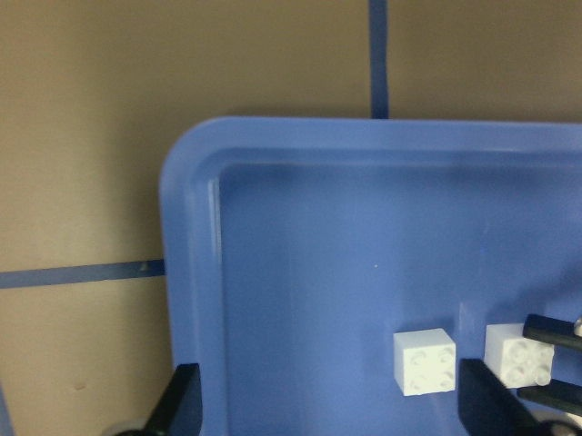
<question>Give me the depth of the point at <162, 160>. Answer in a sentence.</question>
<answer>The camera sees the point at <162, 160> at a depth of 9.8 inches.</answer>
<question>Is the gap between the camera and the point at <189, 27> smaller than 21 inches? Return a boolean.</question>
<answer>true</answer>
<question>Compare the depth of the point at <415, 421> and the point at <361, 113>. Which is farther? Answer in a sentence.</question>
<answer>In terms of distance to the camera, between the point at <415, 421> and the point at <361, 113> the larger belongs to the point at <415, 421>.</answer>
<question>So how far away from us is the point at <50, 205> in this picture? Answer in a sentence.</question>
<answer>The camera depth at the point at <50, 205> is 9.9 inches.</answer>
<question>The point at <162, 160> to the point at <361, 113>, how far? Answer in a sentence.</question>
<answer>From the point at <162, 160> to the point at <361, 113> it is 4.8 inches.</answer>
